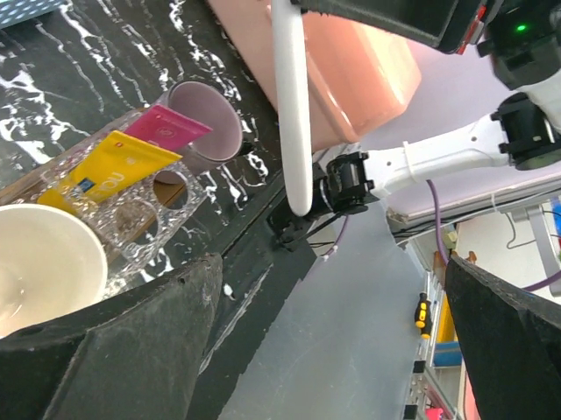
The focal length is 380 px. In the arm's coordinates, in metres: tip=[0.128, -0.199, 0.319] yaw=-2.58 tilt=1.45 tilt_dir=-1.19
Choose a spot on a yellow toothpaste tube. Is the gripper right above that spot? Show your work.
Yellow toothpaste tube: pixel (124, 159)
Where the gripper would land: (22, 334)
Error right in the image ≈ -0.026 m (measured parallel to the ground, though from here the point appears right of the landing spot)
Error up in the image ≈ 0.094 m
Image right, in the arm's axes = (cos(yaw), sin(yaw)) = (cos(-2.58), sin(-2.58)) = (-0.846, -0.533)
Image up, in the arm's axes = (-sin(yaw), cos(yaw)) = (0.533, -0.846)
Move = error right * image right + error up * image up = -0.026 * (-0.846, -0.533) + 0.094 * (0.533, -0.846) = (0.072, -0.066) m
Target = tip + move = (0.128, -0.199) + (0.072, -0.066) = (0.200, -0.265) m
Distance to move = sqrt(0.072^2 + (-0.066)^2) = 0.098 m
Lined up (within 0.02 m)? 0.098 >= 0.02, so no
